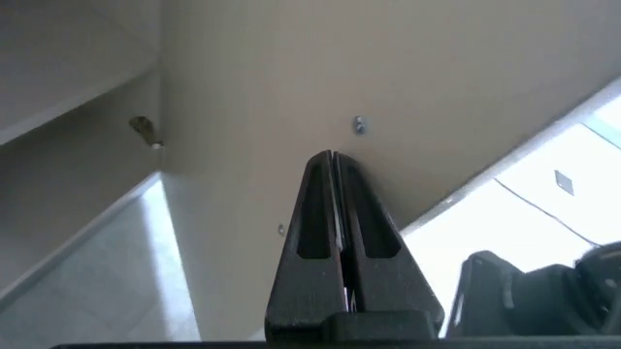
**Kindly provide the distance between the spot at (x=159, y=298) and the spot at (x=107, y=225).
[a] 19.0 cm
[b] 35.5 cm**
[a] 19.0 cm

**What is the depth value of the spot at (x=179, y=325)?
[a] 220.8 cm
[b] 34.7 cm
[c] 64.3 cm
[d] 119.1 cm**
[c] 64.3 cm

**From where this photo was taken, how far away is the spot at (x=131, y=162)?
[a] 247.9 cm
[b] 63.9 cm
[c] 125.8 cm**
[b] 63.9 cm

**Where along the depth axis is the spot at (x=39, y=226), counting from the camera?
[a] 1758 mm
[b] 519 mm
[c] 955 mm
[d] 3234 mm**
[b] 519 mm

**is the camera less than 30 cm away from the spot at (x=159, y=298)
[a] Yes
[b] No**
[b] No

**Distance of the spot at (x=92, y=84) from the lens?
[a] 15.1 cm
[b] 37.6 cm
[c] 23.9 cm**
[b] 37.6 cm

